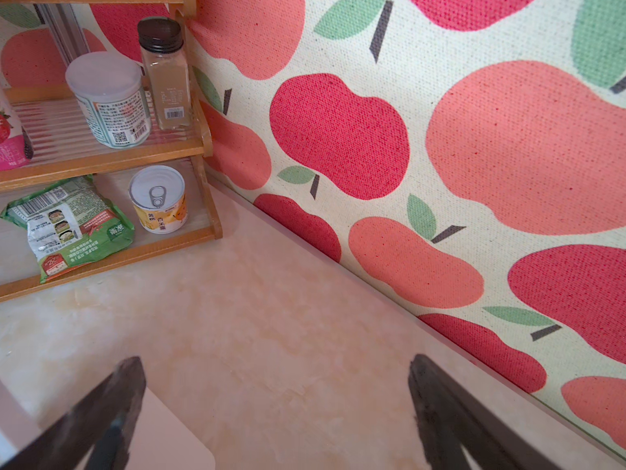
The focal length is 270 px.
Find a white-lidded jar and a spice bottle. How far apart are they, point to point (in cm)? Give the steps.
White-lidded jar: pixel (102, 75), depth: about 28.0 cm
Spice bottle: pixel (164, 59), depth: about 28.5 cm
Gap across the image: about 6.4 cm
Depth gap = 28.5 - 28.0 = 0.5 cm
Straight-line distance = sqrt(gap across the image^2 + depth gap^2) = sqrt(6.4^2 + 0.5^2) = 6.4 cm
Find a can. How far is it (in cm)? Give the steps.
Location: (156, 188)
Edges: (132, 201), (185, 197)
Apparent size = sqrt((185 - 132)^2 + (201 - 197)^2) = 53 px
Physical size: about 7.2 cm
Depth = focal length * physical size / apparent size = 270 * 7.2 / 53 = 36.7 cm
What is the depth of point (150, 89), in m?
0.31
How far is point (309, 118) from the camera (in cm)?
35.4
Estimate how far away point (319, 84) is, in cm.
31.8
